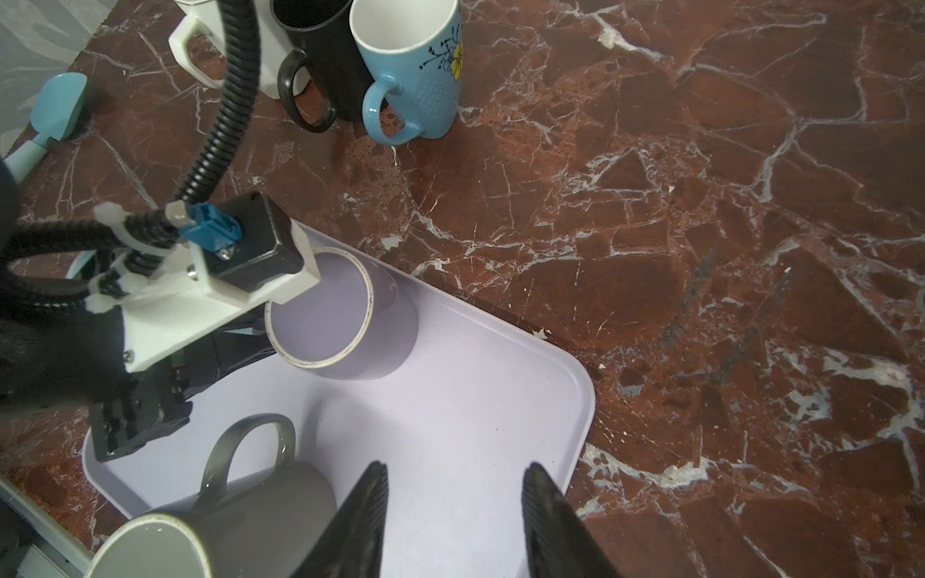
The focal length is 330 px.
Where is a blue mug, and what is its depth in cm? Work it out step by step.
Location: (406, 32)
Edges: (371, 73), (461, 64)
Size in pixels = √((461 - 371)² + (73 - 64)²) = 90 px
True size ≈ 7.2 cm
Depth = focal length · true size / size in pixels = 330 · 7.2 / 90 = 26.4 cm
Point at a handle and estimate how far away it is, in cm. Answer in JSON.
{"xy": [387, 85], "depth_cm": 25.0}
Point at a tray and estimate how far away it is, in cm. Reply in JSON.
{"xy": [486, 402], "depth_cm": 25.9}
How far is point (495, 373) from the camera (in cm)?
26.3
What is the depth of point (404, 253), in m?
0.305
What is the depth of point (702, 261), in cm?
26.4
